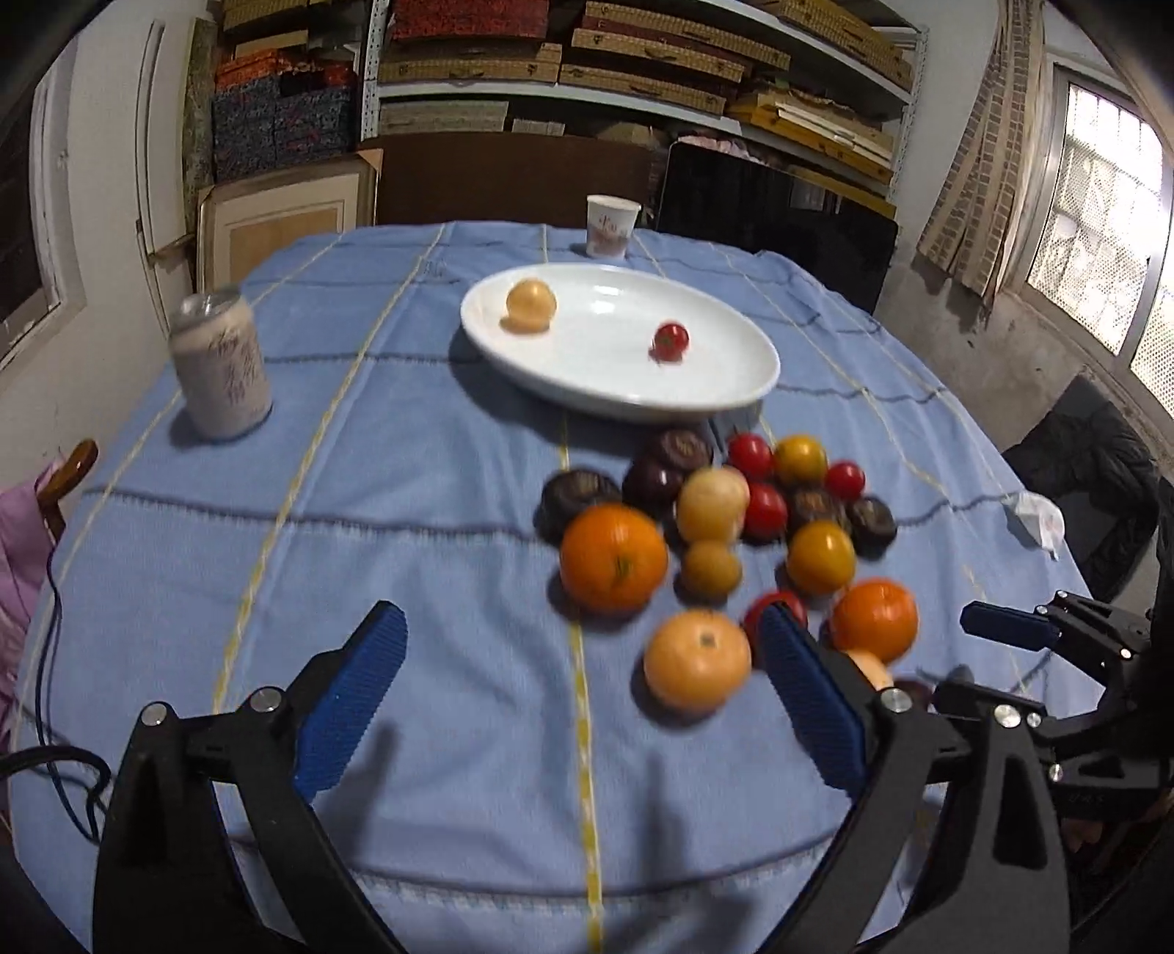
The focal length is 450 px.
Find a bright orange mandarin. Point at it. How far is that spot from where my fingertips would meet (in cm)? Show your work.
Where the fingertips would meet: pixel (578, 601), depth: about 13.1 cm
Bright orange mandarin: pixel (613, 547), depth: about 17.4 cm
Forward = object depth - fingertip depth = 17.4 - 13.1 = 4.3 cm
Right of the fingertips: about 1.3 cm
Down from the fingertips: about -1.0 cm
Distance = sqrt(forward^2 + right^2 + down^2) = sqrt(4.3^2 + 1.3^2 + (-1.0)^2) = 4.6 cm
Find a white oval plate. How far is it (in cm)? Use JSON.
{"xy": [720, 381], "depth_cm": 34.0}
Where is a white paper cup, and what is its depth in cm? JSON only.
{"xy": [613, 224], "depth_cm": 51.5}
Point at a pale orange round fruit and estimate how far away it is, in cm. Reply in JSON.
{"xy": [697, 663], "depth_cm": 15.4}
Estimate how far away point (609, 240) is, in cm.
53.2
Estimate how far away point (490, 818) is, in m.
0.12
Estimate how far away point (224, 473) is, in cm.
21.3
